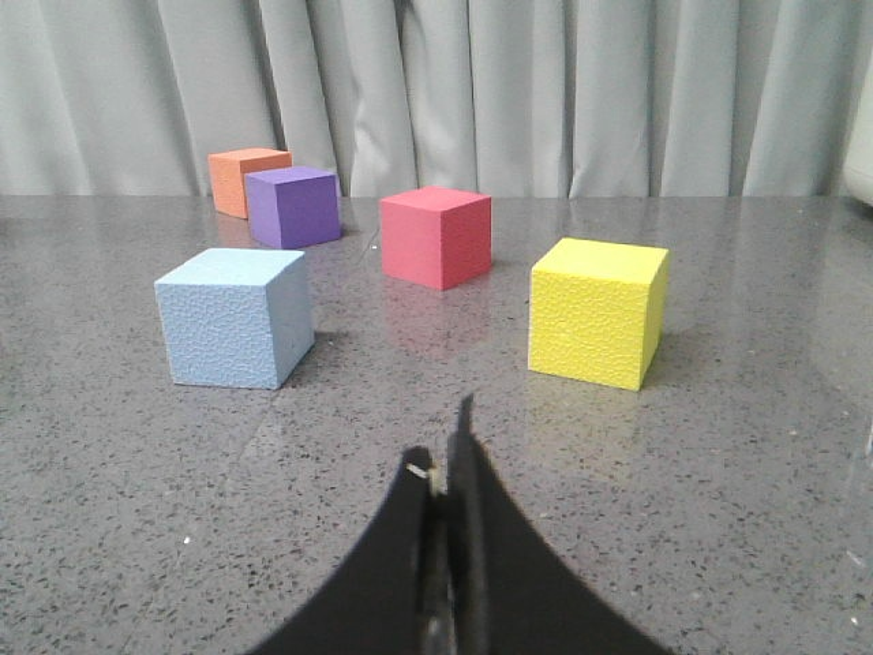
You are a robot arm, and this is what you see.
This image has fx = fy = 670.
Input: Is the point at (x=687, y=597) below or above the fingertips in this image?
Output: Below
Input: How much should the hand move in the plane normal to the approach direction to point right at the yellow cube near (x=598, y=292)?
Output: Right by 0.078m; down by 0.038m
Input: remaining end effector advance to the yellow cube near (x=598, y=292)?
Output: 0.219m
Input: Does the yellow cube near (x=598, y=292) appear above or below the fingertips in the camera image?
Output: Above
